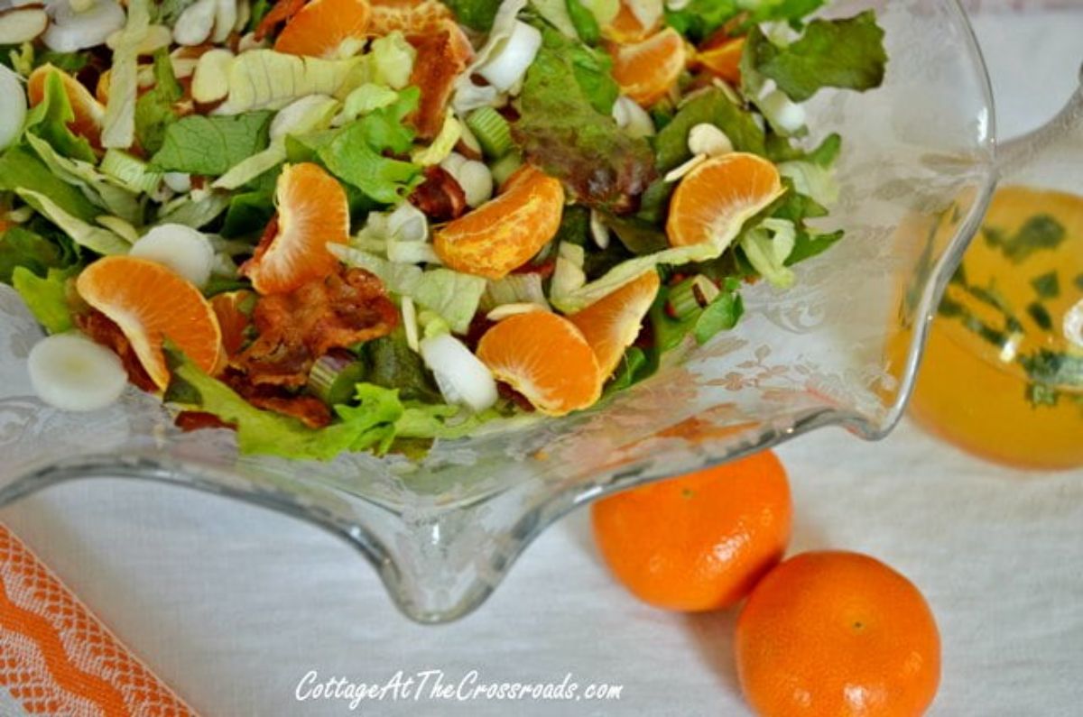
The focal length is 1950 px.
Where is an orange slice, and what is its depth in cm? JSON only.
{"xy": [152, 312], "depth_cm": 50.0}
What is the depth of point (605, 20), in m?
0.590
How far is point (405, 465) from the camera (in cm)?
49.7
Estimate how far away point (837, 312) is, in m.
0.541
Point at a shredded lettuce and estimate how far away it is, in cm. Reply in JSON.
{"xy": [285, 427], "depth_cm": 48.7}
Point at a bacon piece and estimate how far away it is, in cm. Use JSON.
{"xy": [313, 325], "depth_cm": 50.0}
